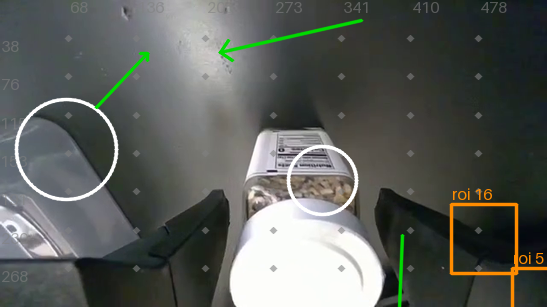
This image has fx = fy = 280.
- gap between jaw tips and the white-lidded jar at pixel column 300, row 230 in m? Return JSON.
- {"answer_m": 0.031}
